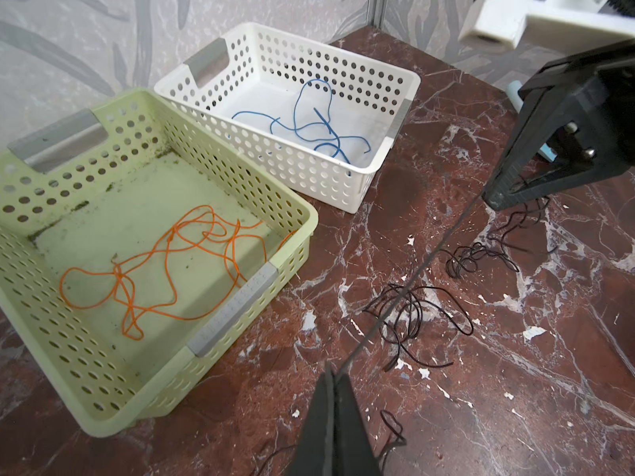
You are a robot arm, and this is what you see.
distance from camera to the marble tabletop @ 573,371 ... 256 mm
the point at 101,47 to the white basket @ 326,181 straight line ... 344 mm
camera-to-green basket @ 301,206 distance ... 259 mm
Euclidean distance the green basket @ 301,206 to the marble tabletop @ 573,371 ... 318 mm
